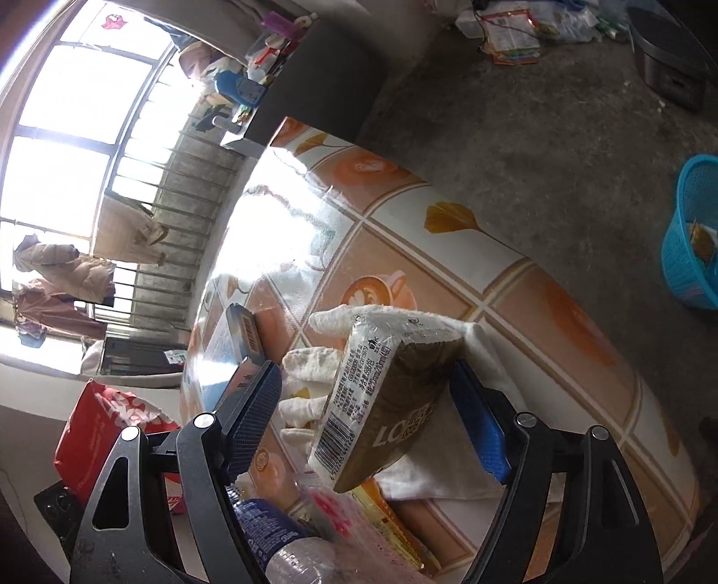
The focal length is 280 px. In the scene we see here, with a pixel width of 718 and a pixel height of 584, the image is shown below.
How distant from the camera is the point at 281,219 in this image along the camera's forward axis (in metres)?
0.247

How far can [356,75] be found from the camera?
2.627 feet

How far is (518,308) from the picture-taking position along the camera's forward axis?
0.112m

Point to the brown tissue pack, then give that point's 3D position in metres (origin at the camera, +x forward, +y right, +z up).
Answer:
(386,404), at (0.089, 0.006, -0.037)

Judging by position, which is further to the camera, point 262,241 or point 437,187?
point 437,187

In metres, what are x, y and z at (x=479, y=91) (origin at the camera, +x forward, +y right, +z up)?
(0.614, 0.339, 0.622)

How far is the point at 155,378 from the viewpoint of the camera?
1201mm

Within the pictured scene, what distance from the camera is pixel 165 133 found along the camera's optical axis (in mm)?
1338

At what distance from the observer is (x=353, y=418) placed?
3.51 inches

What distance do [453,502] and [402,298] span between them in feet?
0.383

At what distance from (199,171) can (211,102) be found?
2.413 feet

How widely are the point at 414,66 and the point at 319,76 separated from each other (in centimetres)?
38.5

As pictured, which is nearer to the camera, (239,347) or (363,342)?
(363,342)

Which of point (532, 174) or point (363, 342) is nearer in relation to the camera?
point (363, 342)

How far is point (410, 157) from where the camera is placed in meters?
0.752

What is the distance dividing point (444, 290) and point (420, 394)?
0.057 metres

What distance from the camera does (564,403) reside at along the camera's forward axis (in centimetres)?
8.9

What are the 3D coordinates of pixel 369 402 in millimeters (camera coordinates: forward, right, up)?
(86, 0, -35)
